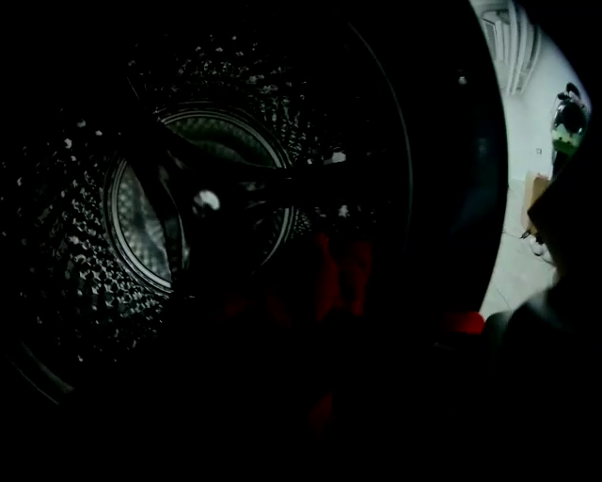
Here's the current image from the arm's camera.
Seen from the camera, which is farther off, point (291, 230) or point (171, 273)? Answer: Point (291, 230), by depth.
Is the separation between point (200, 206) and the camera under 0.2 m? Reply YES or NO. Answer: NO
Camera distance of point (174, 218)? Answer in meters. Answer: The depth is 0.287 m.
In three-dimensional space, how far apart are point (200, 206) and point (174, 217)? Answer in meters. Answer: About 0.075 m.
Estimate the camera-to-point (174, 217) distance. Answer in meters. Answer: It's roughly 0.287 m from the lens.
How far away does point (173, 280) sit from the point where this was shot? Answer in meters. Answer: 0.301 m or so.
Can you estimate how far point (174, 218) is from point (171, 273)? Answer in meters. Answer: That's roughly 0.146 m.
